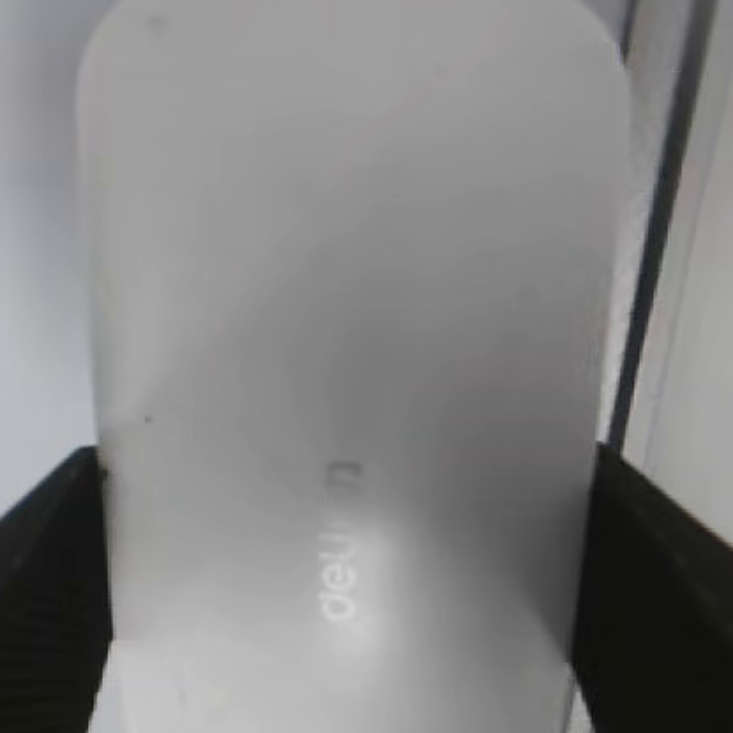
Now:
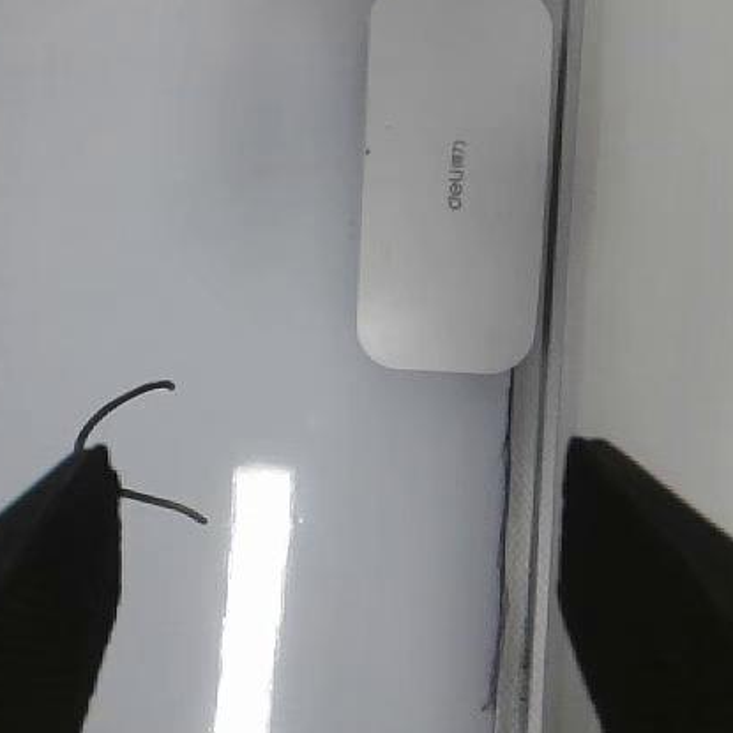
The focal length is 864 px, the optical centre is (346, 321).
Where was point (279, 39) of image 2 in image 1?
out of view
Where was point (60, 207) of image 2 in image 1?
out of view
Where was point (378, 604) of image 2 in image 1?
out of view
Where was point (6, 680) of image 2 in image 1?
on the gripper
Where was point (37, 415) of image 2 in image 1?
out of view
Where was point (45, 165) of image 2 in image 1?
out of view
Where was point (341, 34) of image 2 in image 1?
out of view
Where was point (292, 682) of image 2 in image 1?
out of view
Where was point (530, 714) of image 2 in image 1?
out of view
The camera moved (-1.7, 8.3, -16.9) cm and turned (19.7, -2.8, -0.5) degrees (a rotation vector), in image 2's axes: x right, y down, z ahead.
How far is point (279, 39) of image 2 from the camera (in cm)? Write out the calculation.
Match in image 1: out of view, so can't triangulate
Depth ~ 32.1 cm
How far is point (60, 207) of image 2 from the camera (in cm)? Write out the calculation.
Match in image 1: out of view, so can't triangulate
Depth ~ 32.2 cm
